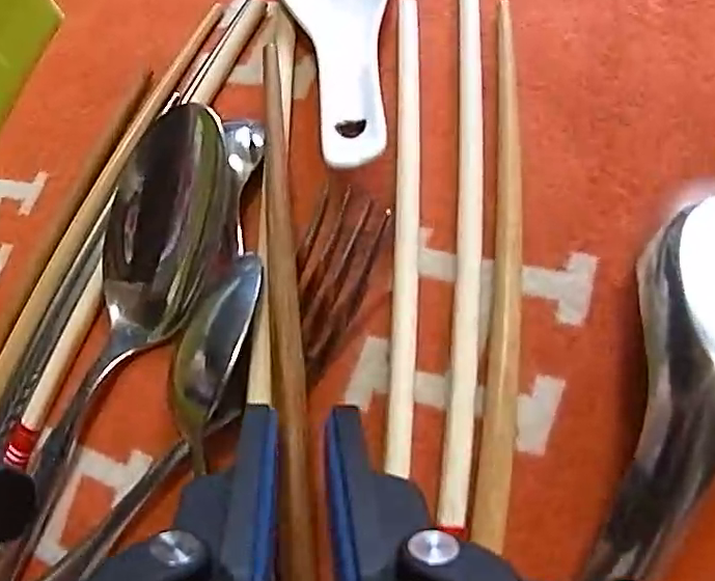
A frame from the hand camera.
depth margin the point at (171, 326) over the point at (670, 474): 5.5 centimeters
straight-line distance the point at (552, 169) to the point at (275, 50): 8.8 centimeters
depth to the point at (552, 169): 14.3 centimeters
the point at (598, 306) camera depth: 12.9 centimeters
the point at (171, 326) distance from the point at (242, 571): 8.6 centimeters
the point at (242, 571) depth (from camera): 7.7 centimeters
